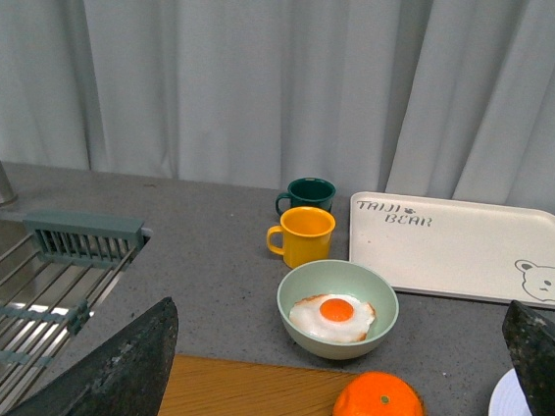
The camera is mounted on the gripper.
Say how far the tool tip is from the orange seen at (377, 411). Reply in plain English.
From the fingertips, the distance to the orange seen at (377, 411) comes to 24.4cm.
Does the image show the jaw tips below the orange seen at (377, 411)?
No.
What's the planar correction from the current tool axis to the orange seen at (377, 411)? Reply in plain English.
To line the gripper up with the orange seen at (377, 411) in its own frame, it should move 5.0cm to the right and 20.5cm down.
